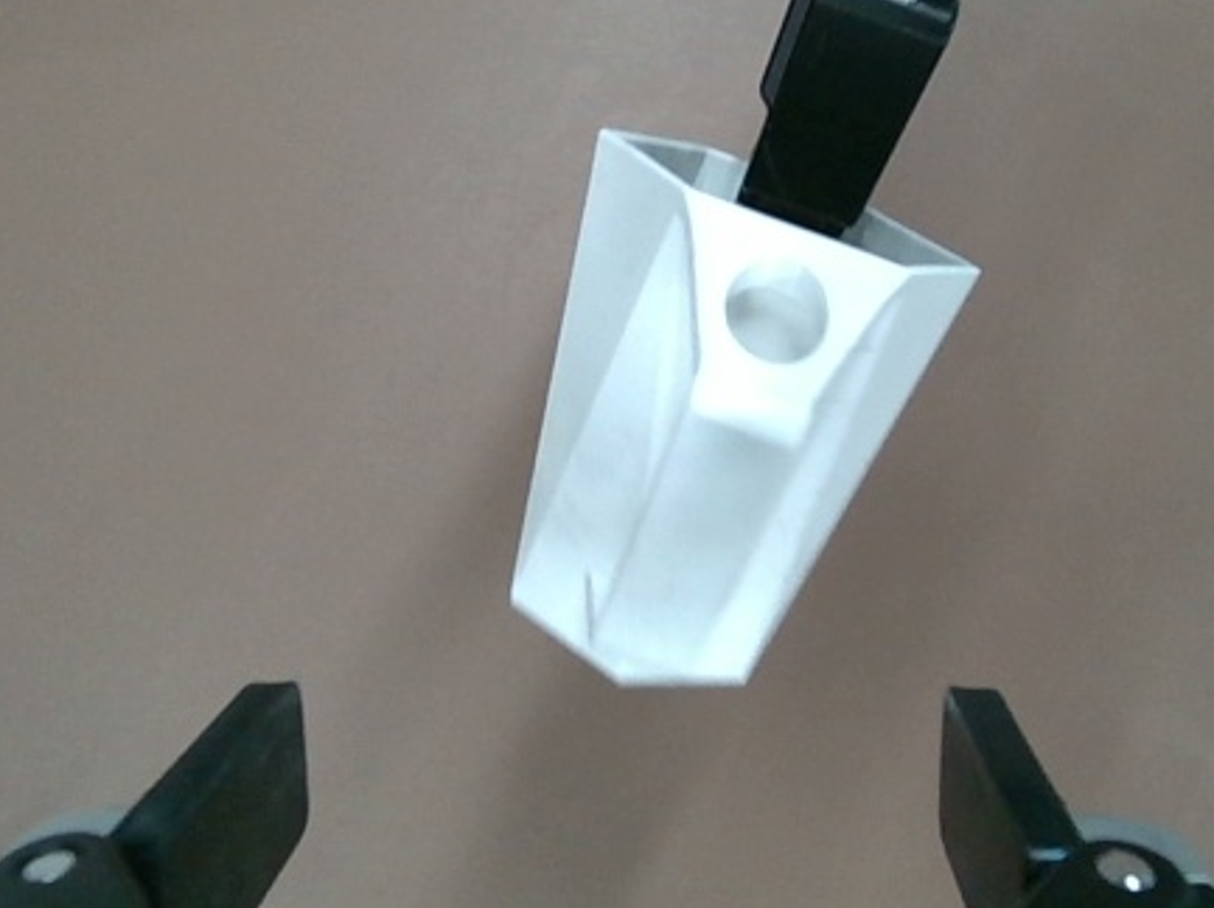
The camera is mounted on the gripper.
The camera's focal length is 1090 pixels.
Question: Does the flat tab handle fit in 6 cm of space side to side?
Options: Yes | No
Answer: No

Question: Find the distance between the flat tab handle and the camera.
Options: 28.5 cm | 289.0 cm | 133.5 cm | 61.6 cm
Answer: 28.5 cm

